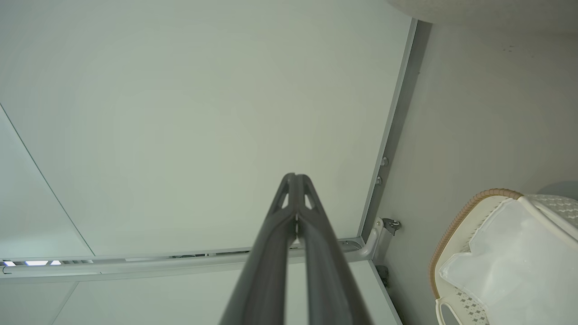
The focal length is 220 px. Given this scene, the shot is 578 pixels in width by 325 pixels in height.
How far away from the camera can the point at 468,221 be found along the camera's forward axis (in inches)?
15.44

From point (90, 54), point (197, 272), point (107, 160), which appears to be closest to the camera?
point (90, 54)

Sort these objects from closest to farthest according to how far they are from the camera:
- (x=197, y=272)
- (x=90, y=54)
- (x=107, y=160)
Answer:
1. (x=90, y=54)
2. (x=107, y=160)
3. (x=197, y=272)

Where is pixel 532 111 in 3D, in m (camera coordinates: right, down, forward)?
(0.450, -0.093, 0.388)

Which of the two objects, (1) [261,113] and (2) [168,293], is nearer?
(1) [261,113]

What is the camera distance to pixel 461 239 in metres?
0.418

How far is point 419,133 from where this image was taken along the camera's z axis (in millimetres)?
703

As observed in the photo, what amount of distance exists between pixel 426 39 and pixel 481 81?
24.7cm

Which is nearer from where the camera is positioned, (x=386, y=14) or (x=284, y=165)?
(x=386, y=14)

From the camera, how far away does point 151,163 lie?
2.396 ft

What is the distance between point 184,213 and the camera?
0.852 metres

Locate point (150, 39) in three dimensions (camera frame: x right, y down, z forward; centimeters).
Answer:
(-35.4, -31.4, 56.0)

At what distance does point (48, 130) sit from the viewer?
2.086 ft

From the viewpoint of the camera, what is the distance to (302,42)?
60.3cm

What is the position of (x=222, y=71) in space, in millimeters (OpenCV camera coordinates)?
(-184, -250, 619)

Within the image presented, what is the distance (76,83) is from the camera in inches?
22.92

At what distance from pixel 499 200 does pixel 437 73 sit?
1.378 feet

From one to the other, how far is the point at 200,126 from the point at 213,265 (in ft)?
1.877

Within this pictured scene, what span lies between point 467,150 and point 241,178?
667mm

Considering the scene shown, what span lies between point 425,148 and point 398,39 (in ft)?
1.079

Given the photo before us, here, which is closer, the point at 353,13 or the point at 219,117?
the point at 353,13

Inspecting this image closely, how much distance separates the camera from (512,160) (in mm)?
428

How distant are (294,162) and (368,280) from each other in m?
0.529
